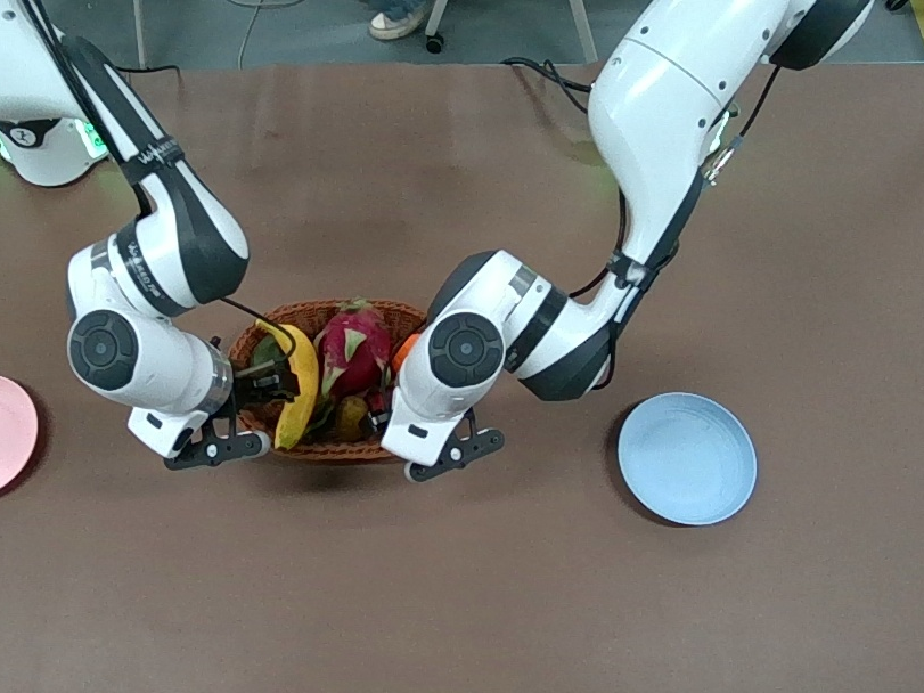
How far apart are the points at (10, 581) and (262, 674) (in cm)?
38.4
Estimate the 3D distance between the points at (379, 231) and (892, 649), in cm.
95.3
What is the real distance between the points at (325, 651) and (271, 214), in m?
0.717
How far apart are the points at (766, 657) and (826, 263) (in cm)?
65.1
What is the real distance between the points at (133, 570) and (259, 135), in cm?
77.8
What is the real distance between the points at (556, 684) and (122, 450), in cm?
70.7
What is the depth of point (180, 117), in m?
1.345
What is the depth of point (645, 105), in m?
0.640
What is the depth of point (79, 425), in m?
1.143
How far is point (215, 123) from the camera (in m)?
1.339
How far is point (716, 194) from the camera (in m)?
1.263
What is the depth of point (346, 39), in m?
2.469
